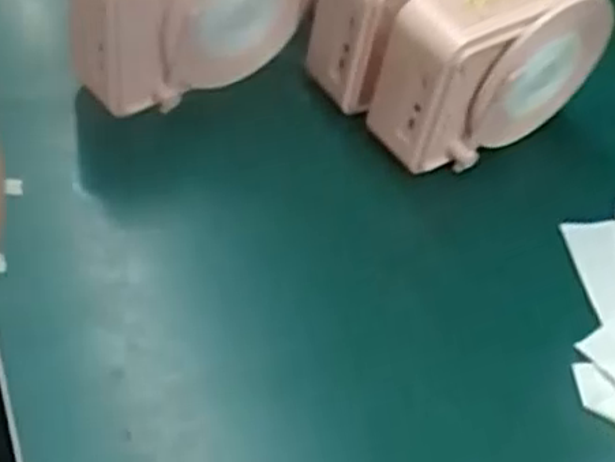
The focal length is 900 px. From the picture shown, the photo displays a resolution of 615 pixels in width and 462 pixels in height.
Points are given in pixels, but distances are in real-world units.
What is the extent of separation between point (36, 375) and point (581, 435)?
0.806 feet

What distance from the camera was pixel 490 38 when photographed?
0.445m

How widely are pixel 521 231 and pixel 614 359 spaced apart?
0.273ft

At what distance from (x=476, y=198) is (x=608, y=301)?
0.089 m

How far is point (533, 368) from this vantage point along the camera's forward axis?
427 mm

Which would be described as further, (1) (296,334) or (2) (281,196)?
(2) (281,196)

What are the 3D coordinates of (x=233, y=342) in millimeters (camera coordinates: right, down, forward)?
(-34, 52, 417)

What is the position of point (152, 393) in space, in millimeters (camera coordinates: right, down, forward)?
(-69, 72, 402)

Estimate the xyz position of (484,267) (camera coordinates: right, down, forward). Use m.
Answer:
(0.091, 0.019, 0.463)

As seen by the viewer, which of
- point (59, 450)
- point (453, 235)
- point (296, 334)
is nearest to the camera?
point (59, 450)

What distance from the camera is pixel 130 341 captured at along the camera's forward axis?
41.8cm

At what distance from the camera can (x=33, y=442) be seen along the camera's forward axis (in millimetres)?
380

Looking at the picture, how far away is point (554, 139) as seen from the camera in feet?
1.729

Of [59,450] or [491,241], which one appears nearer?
[59,450]

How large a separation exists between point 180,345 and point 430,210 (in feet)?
0.519

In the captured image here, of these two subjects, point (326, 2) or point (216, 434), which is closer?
point (216, 434)

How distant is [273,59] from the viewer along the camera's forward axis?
0.538 metres

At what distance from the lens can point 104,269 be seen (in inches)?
17.57

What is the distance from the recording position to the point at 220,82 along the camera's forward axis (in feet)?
1.742

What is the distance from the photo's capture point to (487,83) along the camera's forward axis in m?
0.464

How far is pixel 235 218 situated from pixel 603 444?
21.0 cm

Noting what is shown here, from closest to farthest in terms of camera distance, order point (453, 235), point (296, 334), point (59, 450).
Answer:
point (59, 450) → point (296, 334) → point (453, 235)

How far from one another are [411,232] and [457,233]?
0.025m
